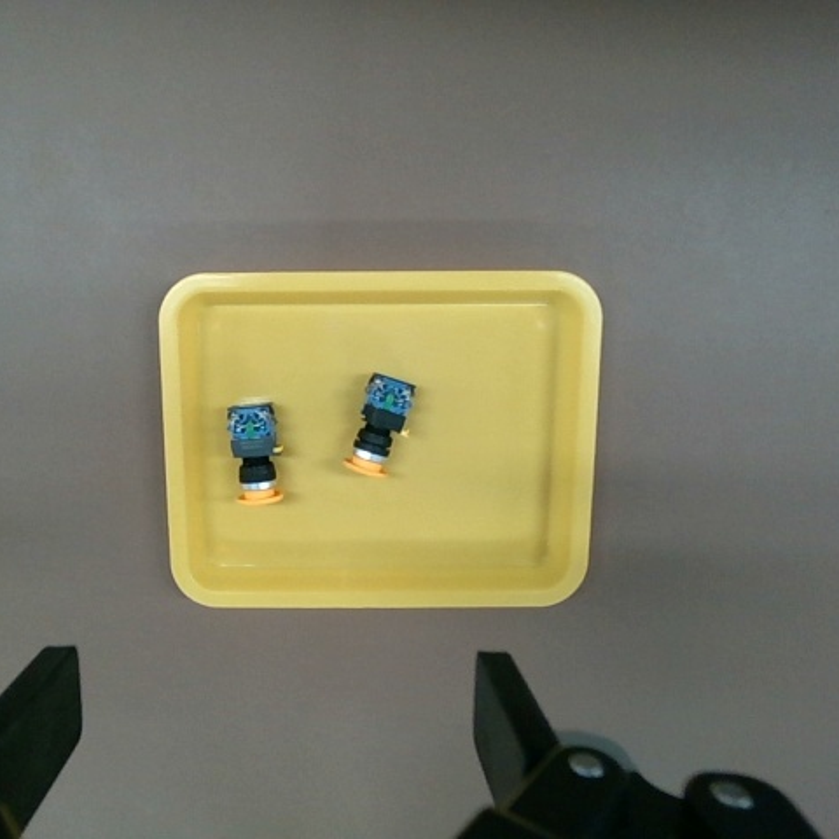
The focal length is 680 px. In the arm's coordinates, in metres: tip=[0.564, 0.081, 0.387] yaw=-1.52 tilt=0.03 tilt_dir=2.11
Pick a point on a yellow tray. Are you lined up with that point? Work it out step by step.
Yellow tray: at (478, 516)
Going straight down, the gripper lands at: (325, 432)
Offset right in the image ≈ 0.125 m
Offset up in the image ≈ -0.072 m
Image right, in the arm's axes = (cos(yaw), sin(yaw)) = (cos(-1.52), sin(-1.52)) = (0.051, -0.999)
Image up, in the arm's axes = (-sin(yaw), cos(yaw)) = (0.999, 0.051)
Move = offset right × image right + offset up × image up = 0.125 × (0.051, -0.999) + (-0.072) × (0.999, 0.051) = (-0.066, -0.129) m
Target = tip + move = (0.564, 0.081) + (-0.066, -0.129) = (0.498, -0.048) m
Distance to move = √((-0.066)² + (-0.129)²) = 0.145 m
Lined up (within 0.02 m)? 0.145 ≥ 0.02, so no
